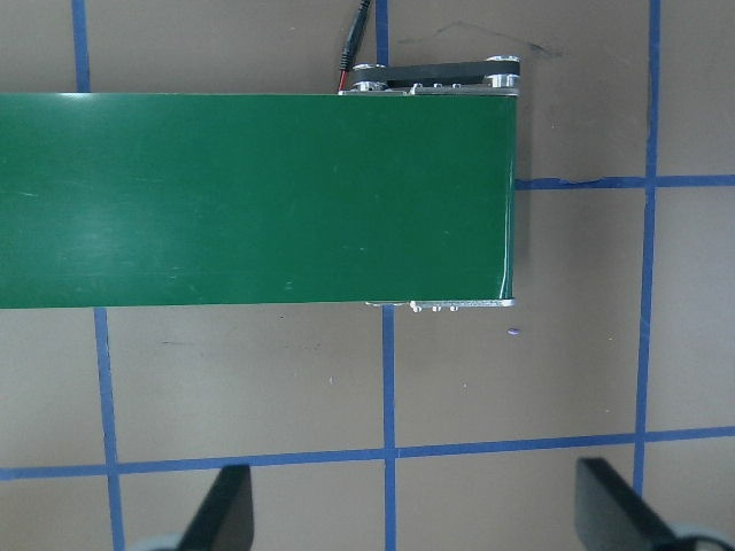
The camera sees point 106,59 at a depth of 17 inches.
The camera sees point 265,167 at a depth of 15 inches.
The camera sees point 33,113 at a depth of 14 inches.
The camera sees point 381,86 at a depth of 16 inches.
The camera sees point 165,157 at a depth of 15 inches.
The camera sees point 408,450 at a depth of 19 inches.
